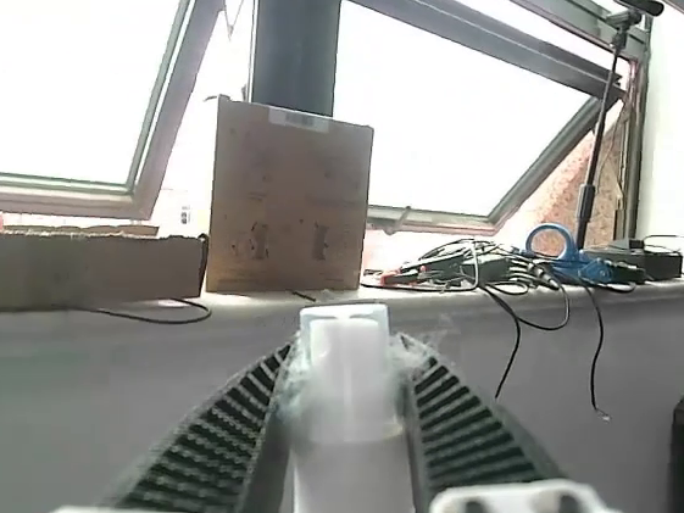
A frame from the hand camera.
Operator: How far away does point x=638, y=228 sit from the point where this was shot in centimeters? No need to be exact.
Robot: 142 cm
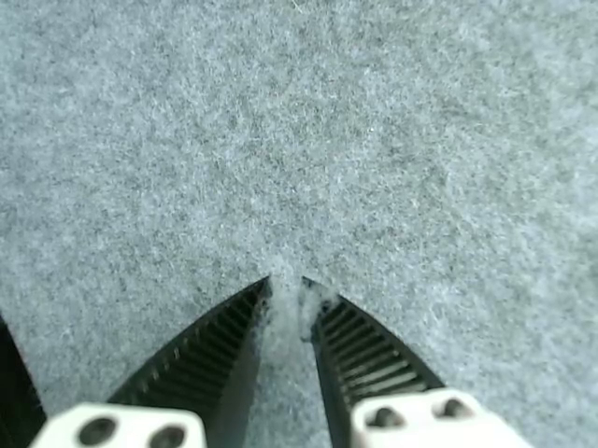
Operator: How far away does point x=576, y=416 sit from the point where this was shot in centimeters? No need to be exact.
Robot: 11 cm
